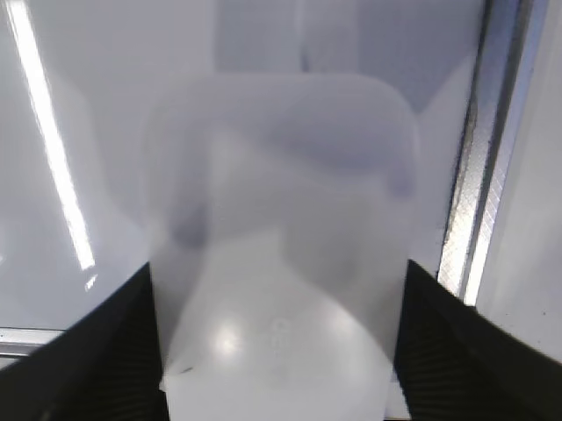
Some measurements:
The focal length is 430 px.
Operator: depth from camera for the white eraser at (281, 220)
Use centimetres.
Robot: 9.7 cm
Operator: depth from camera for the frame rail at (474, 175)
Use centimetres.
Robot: 16.7 cm
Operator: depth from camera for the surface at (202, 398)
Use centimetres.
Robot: 11.3 cm
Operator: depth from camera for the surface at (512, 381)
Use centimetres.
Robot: 6.6 cm
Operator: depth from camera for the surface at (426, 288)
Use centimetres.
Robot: 9.8 cm
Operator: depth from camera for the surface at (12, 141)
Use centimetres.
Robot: 18.1 cm
